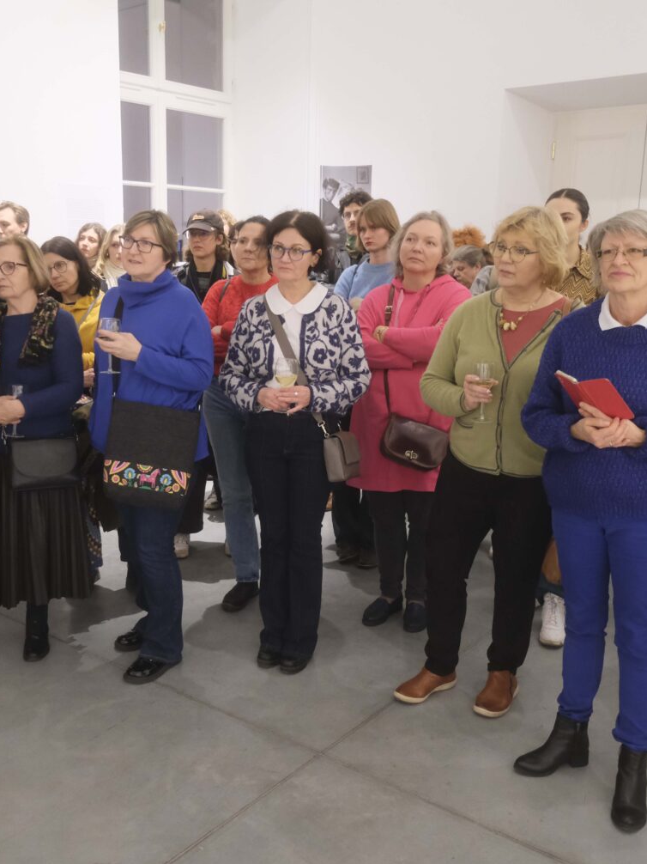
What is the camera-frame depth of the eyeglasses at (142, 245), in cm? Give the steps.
Edges: (120, 244), (164, 248)
Real span across the view ≈ 14.9 cm
Span in pixels = √((164 − 120)² + (248 − 244)²) = 44 px
Focal length ≈ 880 px
Depth = focal length × real span ÷ span in pixels = 880 × 14.9 ÷ 44 = 298.0 cm
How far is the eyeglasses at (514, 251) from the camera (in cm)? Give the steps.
Edges: (491, 250), (537, 253)
Real span across the view ≈ 14.3 cm
Span in pixels = √((537 − 491)² + (253 − 250)²) = 46 px
Depth = focal length × real span ÷ span in pixels = 880 × 14.3 ÷ 46 = 273.6 cm
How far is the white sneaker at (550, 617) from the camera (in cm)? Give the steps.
Edges: (555, 593), (551, 648)
Real span across the view ≈ 22.7 cm
Span in pixels = √((555 − 551)² + (648 − 593)²) = 55 px
Depth = focal length × real span ÷ span in pixels = 880 × 22.7 ÷ 55 = 363.2 cm
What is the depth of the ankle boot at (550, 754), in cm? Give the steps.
Edges: (586, 722), (533, 777)
Real span across the view ≈ 23.6 cm
Span in pixels = √((586 − 533)² + (777 − 722)²) = 76 px
Depth = focal length × real span ÷ span in pixels = 880 × 23.6 ÷ 76 = 273.3 cm
